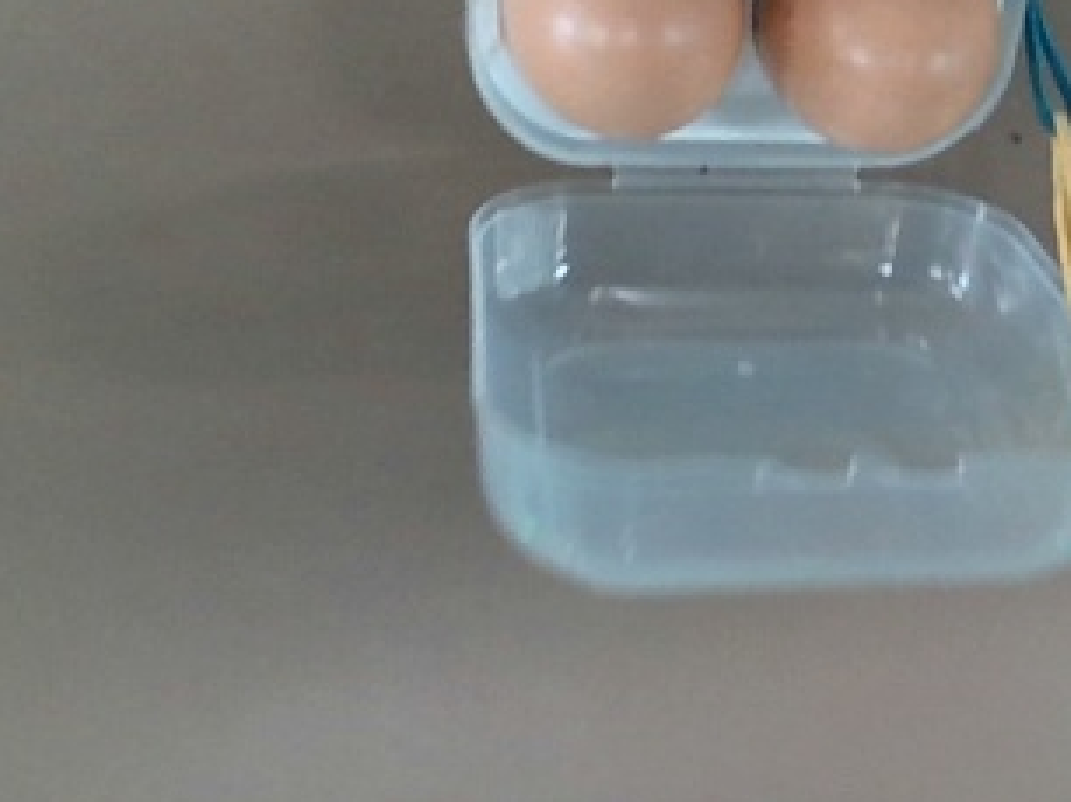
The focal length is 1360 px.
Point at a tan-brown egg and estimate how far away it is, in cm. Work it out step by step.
Location: (880, 8)
Opposite edges: (757, 22), (999, 22)
Size in pixels = 999 - 757 = 242 px
True size ≈ 4.4 cm
Depth = focal length × true size / size in pixels = 1360 × 4.4 / 242 = 24.7 cm
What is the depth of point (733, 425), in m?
0.23
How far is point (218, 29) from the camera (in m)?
0.27
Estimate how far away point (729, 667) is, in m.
0.41
